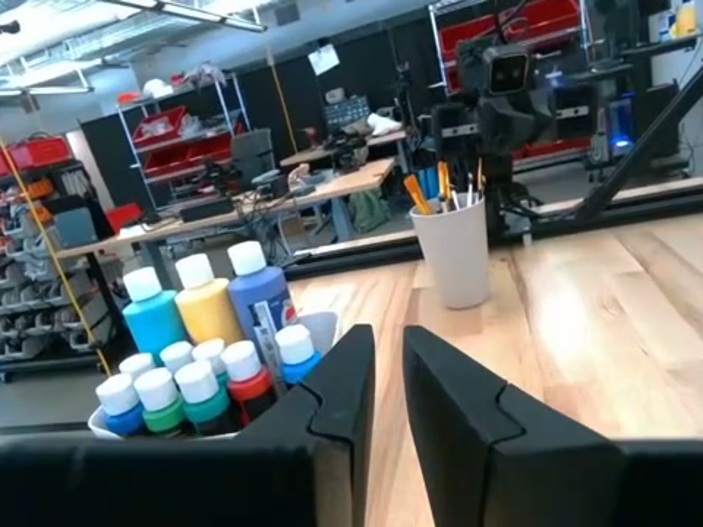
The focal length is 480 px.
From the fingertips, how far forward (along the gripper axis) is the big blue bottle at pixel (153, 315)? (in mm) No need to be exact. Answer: 269 mm
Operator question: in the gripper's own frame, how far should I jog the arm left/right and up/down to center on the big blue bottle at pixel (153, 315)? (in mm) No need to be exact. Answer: 177 mm to the left, 121 mm down
